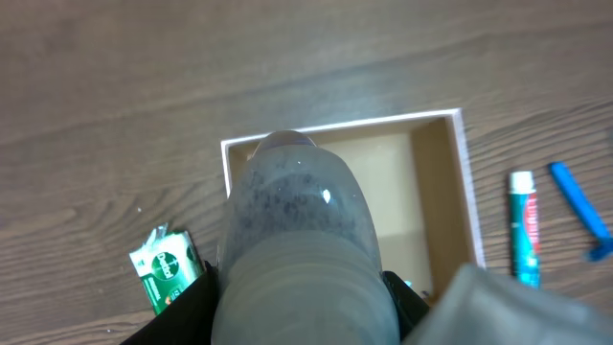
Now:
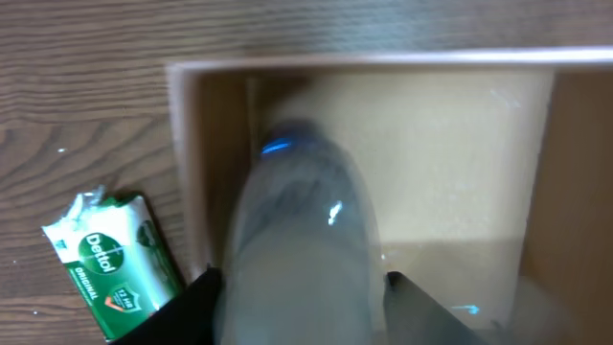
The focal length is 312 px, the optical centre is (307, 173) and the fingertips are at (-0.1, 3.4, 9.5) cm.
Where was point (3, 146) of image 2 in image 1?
[105, 212]
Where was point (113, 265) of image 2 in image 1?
[172, 273]
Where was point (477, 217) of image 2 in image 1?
[391, 219]
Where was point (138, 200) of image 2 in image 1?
[185, 233]
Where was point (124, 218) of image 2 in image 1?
[180, 240]
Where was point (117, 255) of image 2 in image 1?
[175, 265]
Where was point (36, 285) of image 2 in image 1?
[113, 307]
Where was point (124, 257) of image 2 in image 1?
[179, 266]
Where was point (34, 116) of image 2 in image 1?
[125, 191]
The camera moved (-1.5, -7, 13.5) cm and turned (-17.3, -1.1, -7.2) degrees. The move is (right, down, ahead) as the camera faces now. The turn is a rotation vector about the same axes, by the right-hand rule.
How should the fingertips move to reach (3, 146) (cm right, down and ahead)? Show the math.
Match in image 1: (105, 212)
Lens distortion: small
With the camera's turn undone = (105, 212) rotated by (17.3, 1.1, 7.2) degrees = (112, 92)
Parallax in x = 112 − 3 = 109 px
Pixels from centre = 112 − 307 = -195 px
Depth = (focal length × move right − pixels from centre × move ahead) ÷ parallax = (312 × (-1.5) − (-195) × 13.5) ÷ 109 = (-468 − (-2632.5)) ÷ 109 = 2164.5 ÷ 109 = 19.9 cm
Right of the camera ≈ -19.7 cm
Down from the camera ≈ -1.7 cm
Offset = (right, down, depth) − fingertips = (-19.7, -1.7, 19.9) − (-0.1, 3.4, 9.5) = (-19.6, -5.1, 10.4) cm
Between the fingers? no
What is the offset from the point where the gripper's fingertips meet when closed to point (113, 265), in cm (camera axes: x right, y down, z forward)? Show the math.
Match in image 1: (172, 273)
Lens distortion: small
With the camera's turn undone = (172, 273) rotated by (17.3, 1.1, 7.2) degrees = (179, 159)
Parallax in y = 159 − 265 = -106 px
Pixels from centre = 159 − 173 = -14 px
Depth = (focal length × move down − pixels from centre × move ahead) ÷ parallax = (312 × (-7) − (-14) × 13.5) ÷ (-106) = (-2184 − (-189)) ÷ (-106) = -1995 ÷ (-106) = 18.8 cm
Right of the camera ≈ -11.9 cm
Down from the camera ≈ 5.6 cm
Offset = (right, down, depth) − fingertips = (-11.9, 5.6, 18.8) − (-0.1, 3.4, 9.5) = (-11.8, 2.2, 9.3) cm
Between the fingers? no
